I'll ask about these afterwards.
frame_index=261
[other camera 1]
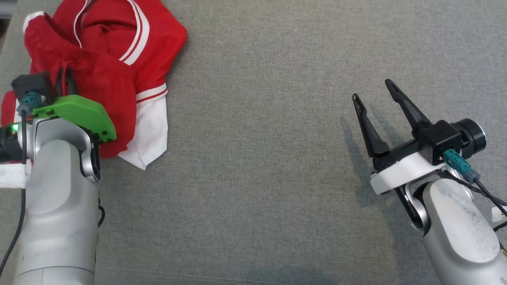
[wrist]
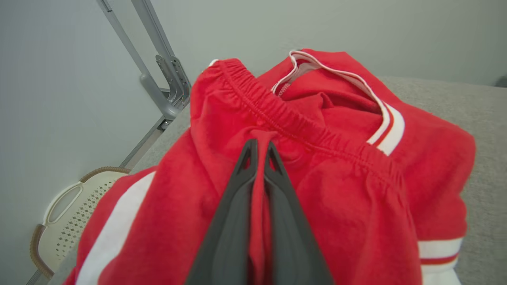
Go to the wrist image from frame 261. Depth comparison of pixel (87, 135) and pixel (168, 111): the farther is pixel (168, 111).
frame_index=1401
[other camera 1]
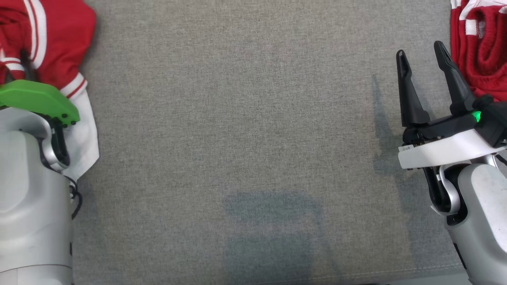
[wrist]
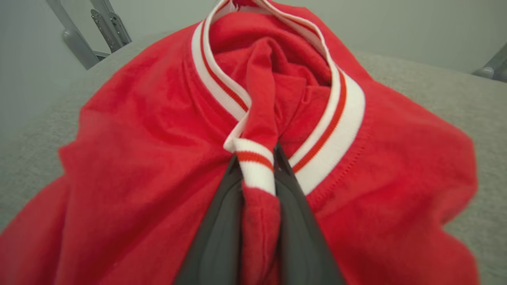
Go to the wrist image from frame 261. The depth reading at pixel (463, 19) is 34.7cm.
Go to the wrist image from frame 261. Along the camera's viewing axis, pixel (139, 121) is 58.1cm out.
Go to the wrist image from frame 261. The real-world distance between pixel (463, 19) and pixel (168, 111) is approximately 77.6cm.
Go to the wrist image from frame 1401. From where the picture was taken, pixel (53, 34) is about 38.7cm away.
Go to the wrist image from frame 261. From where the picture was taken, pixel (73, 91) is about 41.8cm away.
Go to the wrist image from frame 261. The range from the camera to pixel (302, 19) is 39.3cm.
